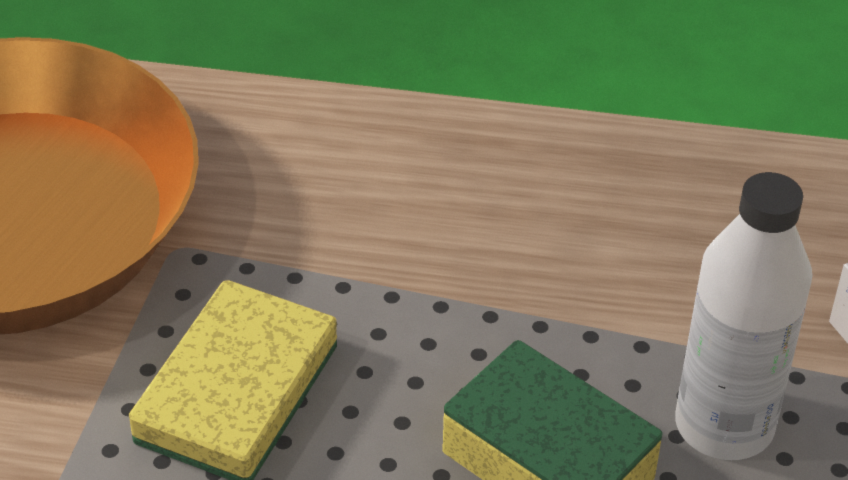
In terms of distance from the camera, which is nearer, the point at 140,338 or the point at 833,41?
the point at 140,338

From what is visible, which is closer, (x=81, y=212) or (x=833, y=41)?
(x=81, y=212)

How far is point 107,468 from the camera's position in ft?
3.380

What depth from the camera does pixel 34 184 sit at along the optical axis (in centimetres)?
117.8

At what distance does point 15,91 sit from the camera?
48.04 inches

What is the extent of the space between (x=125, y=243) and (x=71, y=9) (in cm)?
141.3

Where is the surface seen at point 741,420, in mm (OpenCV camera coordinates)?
(172, 98, 1015)

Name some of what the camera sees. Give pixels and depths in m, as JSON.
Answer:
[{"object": "bottle", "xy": [745, 324], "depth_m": 0.961}]

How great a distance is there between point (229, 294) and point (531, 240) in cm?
19.4

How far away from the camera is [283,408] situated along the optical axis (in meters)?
1.036

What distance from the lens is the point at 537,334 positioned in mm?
1103

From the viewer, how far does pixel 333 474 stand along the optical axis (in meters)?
1.030

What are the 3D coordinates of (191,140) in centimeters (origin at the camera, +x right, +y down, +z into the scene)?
(-14.2, -6.1, 115.0)

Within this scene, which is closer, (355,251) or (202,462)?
(202,462)

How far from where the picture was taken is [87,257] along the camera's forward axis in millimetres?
1135

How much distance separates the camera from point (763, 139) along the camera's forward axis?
4.014 feet

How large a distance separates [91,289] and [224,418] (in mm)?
114

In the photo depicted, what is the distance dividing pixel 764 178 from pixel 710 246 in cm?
5.3
